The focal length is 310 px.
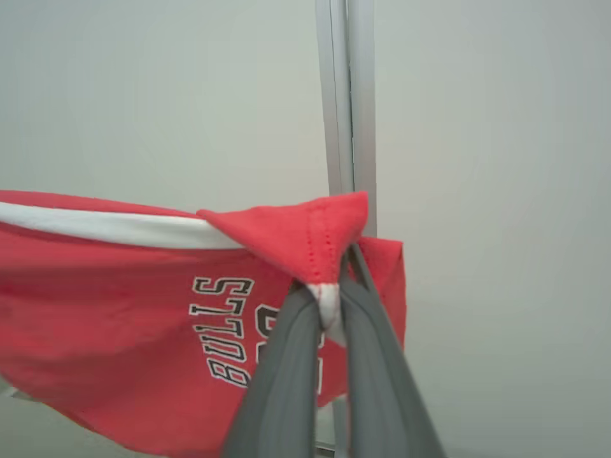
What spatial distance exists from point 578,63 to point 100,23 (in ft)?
2.121

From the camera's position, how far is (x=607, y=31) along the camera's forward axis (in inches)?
10.79

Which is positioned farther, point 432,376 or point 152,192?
point 152,192

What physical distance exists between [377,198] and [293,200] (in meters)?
0.127

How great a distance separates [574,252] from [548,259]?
3.1 centimetres

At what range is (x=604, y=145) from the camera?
31.1 centimetres

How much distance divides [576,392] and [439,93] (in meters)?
0.493

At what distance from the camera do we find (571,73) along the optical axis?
0.299 m

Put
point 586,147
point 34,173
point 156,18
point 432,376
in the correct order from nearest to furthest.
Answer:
1. point 586,147
2. point 156,18
3. point 432,376
4. point 34,173

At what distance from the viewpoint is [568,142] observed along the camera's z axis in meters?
0.323

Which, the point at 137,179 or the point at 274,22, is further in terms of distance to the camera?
the point at 137,179

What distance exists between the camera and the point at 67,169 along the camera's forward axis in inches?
24.15

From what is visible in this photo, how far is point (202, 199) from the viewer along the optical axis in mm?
532

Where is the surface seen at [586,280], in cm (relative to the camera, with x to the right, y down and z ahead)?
(37.0, 6.8, 36.8)

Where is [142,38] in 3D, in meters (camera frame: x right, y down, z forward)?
(-0.239, -0.281, 0.469)

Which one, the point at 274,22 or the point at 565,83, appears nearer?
the point at 565,83

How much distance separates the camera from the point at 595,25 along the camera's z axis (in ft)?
0.907

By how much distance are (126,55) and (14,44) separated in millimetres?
252

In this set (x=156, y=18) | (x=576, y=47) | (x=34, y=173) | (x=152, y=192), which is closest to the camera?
(x=576, y=47)

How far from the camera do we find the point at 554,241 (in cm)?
36.6

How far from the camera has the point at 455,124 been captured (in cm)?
36.0

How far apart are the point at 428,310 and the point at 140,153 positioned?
0.534 meters

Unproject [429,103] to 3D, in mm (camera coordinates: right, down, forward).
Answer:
(151, -154, 362)
